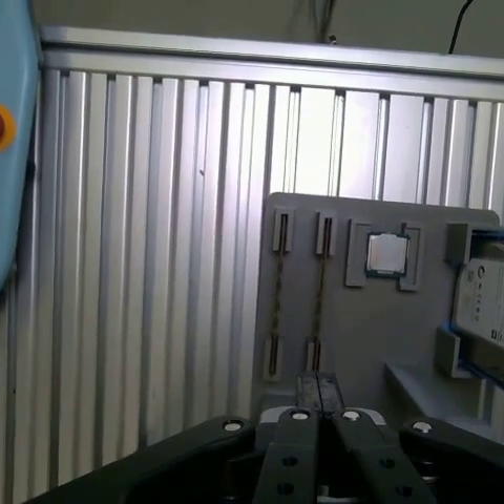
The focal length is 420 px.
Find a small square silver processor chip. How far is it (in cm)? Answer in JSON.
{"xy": [385, 254], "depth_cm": 35.2}
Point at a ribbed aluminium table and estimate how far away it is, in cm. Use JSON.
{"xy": [160, 263], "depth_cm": 36.6}
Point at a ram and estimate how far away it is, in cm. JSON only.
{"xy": [319, 295], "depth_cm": 36.1}
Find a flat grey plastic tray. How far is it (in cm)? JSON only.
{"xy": [370, 341], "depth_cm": 36.8}
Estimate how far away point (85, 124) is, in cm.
35.8
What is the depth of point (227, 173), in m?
0.36
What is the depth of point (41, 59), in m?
0.33
